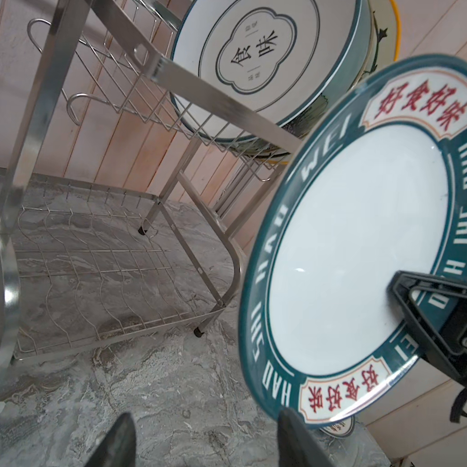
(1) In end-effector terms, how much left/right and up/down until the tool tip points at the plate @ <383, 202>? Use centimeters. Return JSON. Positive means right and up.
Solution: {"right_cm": 10.3, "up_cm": 3.0}
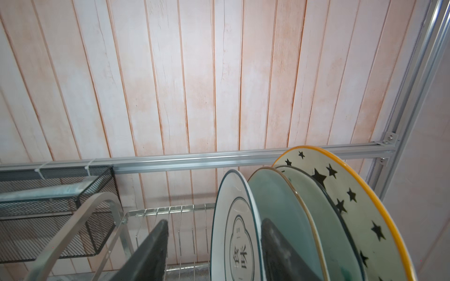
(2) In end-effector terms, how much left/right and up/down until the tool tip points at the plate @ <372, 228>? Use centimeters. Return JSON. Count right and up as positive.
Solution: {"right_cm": 12.9, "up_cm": -3.2}
